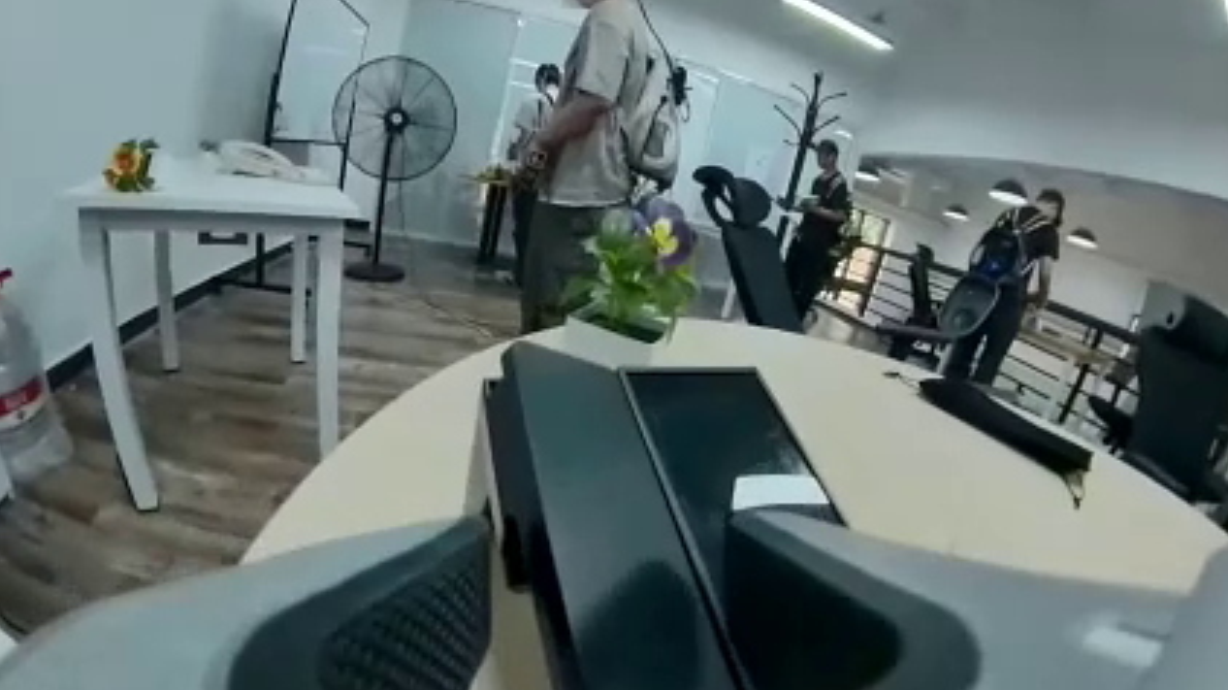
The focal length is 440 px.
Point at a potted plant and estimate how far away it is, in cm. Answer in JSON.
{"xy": [621, 310], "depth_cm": 31.0}
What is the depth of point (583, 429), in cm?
13.6
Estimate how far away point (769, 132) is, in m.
4.823
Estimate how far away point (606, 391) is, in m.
0.153
